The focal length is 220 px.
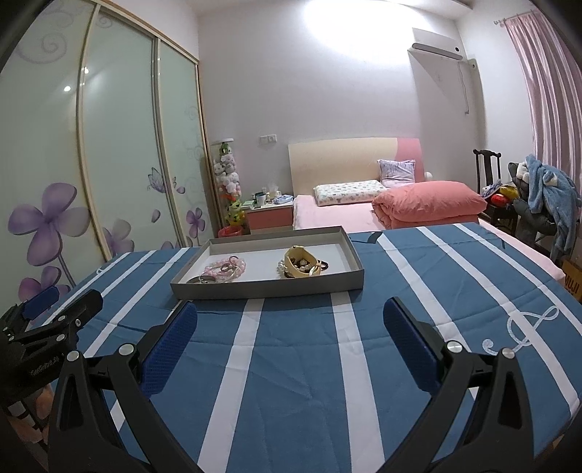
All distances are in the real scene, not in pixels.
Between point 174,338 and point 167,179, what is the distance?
1.74 metres

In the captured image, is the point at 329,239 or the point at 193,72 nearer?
the point at 329,239

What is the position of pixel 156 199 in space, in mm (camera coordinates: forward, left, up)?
(1394, 963, 266)

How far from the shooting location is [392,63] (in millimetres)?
1788

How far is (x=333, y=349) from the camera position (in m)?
0.23

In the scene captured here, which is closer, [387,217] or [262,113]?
[387,217]

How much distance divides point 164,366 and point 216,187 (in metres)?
2.52

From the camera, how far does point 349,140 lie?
2.11 metres

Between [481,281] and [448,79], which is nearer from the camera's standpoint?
[481,281]

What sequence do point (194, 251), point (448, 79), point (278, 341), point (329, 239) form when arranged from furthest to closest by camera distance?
point (448, 79)
point (194, 251)
point (329, 239)
point (278, 341)

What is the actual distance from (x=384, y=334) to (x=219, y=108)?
2540 mm

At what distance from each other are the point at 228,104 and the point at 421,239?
235.7 cm

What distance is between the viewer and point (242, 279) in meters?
0.40

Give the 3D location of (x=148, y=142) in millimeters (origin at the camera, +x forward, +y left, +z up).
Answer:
(1278, 1022, 673)

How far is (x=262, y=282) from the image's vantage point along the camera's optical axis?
1.082ft

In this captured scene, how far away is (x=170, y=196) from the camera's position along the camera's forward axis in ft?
5.08

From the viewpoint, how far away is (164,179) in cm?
149.2

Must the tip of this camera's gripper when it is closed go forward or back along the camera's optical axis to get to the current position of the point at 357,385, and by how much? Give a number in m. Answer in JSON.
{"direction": "forward", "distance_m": 0.051}

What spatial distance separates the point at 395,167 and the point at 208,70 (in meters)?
2.32

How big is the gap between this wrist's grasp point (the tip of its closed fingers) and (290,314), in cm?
18.9

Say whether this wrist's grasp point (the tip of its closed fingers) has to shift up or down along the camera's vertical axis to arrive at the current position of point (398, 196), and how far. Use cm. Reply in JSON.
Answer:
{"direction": "up", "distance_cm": 27.0}

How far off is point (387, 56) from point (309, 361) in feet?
9.45

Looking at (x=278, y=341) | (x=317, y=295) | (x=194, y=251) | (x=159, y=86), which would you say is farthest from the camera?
(x=159, y=86)

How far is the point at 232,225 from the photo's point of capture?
90.86 inches

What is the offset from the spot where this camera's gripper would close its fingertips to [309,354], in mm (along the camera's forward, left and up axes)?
(101, -20, -99)

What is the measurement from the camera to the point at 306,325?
0.28 meters

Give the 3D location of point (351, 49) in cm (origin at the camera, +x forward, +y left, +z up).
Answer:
(176.9, -67.1, 206.7)
